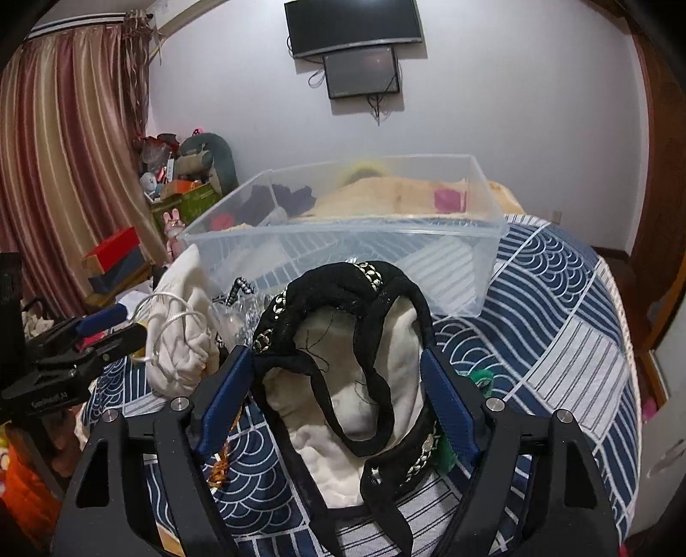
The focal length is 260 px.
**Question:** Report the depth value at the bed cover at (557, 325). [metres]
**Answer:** Close to 0.141 m.

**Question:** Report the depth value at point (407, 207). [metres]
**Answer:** Close to 0.289 m.

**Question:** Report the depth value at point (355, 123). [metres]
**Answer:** Close to 1.340 m.

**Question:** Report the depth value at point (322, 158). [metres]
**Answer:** Close to 1.522 m.

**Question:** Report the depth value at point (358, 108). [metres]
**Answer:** Close to 1.282 m.

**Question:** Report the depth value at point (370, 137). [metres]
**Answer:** Close to 1.377 m.

